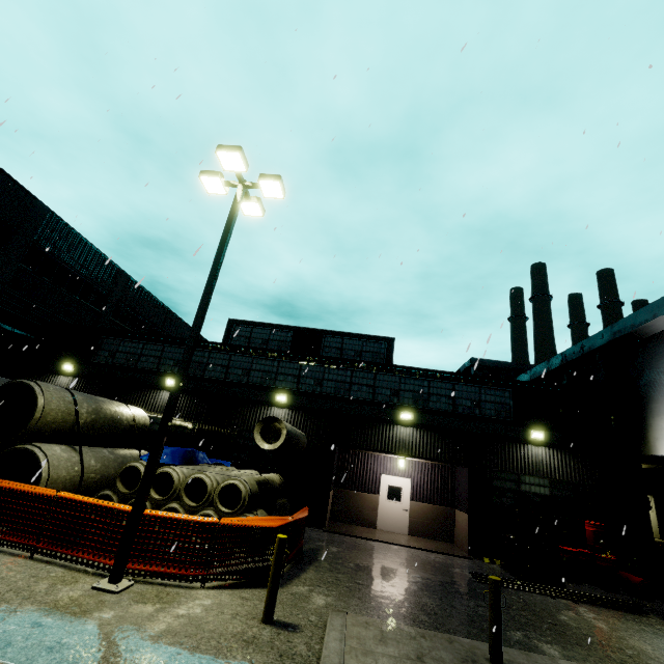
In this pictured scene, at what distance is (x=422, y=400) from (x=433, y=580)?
25.5ft

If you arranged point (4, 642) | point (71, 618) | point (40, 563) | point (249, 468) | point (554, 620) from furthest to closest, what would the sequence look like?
point (249, 468) > point (554, 620) > point (40, 563) > point (71, 618) > point (4, 642)

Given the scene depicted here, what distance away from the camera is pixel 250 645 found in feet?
16.8

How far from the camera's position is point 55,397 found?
1043 cm

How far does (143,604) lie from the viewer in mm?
5816

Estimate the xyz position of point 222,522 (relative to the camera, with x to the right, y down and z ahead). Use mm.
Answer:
(-2390, 4157, 7250)

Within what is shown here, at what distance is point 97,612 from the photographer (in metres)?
5.33

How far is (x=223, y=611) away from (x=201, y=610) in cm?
38

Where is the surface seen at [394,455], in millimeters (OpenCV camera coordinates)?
(2923, 5774, 15461)

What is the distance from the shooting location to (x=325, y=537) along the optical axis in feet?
42.5

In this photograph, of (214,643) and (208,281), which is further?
(208,281)

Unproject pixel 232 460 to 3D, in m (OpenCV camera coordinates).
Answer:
(-4.75, 6.15, 15.93)

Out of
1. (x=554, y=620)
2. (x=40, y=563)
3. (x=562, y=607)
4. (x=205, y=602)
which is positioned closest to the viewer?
(x=205, y=602)

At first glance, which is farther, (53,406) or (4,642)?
(53,406)

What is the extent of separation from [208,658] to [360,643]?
2.38 meters

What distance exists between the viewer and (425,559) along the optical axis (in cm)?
1215

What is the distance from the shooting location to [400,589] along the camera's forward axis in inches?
340

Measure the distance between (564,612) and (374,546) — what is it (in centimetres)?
616

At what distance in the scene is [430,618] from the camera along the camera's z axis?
715cm

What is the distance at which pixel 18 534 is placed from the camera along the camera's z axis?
7.07m

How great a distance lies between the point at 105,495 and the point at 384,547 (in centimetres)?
1009

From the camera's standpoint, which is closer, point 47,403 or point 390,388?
point 47,403

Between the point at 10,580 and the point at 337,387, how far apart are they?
12.6 metres
